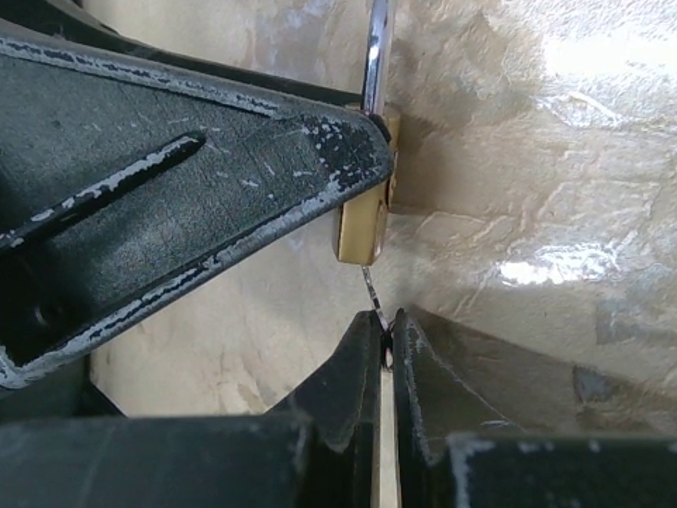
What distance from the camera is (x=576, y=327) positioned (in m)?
0.115

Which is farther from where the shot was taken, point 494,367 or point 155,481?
point 494,367

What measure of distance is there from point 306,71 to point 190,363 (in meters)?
0.154

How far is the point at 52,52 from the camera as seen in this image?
9.9 cm

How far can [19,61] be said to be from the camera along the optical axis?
0.104 m

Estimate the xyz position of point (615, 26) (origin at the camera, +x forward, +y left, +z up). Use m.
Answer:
(0.101, -0.053, 0.044)

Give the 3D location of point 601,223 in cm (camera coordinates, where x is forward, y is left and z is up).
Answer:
(10.8, -5.4, 0.6)

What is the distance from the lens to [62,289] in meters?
0.113

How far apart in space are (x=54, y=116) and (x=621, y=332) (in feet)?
0.383

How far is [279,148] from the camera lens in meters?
0.104

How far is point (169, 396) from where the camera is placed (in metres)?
0.291

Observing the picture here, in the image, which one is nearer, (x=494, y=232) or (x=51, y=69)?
(x=51, y=69)

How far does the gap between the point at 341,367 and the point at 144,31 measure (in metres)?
0.218

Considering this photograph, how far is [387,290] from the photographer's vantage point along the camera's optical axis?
0.158 meters

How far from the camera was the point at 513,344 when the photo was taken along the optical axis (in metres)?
0.128

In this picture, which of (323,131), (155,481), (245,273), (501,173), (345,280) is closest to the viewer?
(155,481)

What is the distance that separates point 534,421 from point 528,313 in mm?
26

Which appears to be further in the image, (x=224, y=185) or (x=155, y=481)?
(x=224, y=185)

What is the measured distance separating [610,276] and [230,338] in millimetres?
163

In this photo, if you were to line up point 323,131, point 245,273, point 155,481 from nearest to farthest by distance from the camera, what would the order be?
point 155,481 → point 323,131 → point 245,273

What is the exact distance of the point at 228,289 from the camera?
0.230m

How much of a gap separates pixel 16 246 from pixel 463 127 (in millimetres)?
96

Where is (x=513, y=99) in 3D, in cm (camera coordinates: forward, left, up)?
(12.0, -3.9, 3.4)
